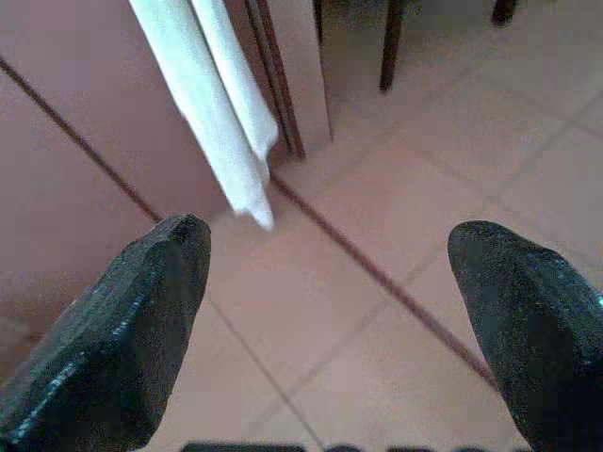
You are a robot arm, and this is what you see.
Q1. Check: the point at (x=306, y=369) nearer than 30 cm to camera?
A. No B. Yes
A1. A

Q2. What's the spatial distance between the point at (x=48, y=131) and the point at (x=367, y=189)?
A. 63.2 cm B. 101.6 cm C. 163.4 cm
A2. A

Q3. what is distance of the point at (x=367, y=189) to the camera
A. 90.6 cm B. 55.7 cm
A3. A

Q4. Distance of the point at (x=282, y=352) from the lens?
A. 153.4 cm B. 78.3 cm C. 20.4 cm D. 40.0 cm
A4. B

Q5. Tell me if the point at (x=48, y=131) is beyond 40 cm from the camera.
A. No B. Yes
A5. B

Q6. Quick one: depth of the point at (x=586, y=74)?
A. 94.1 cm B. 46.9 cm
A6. A

